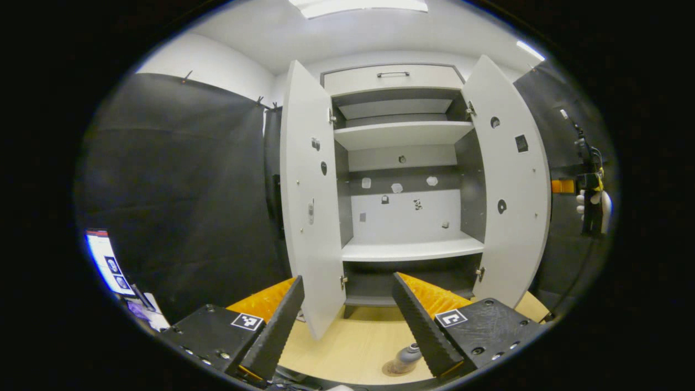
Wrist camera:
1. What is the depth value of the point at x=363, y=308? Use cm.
58 centimetres.
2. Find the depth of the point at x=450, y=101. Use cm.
Maybe 49 centimetres.
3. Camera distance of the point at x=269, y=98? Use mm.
1425 millimetres.
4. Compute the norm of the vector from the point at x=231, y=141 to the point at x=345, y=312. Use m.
I'd say 1.10 metres.
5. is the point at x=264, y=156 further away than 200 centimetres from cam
no
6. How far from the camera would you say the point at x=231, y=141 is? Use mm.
It's roughly 796 millimetres from the lens.
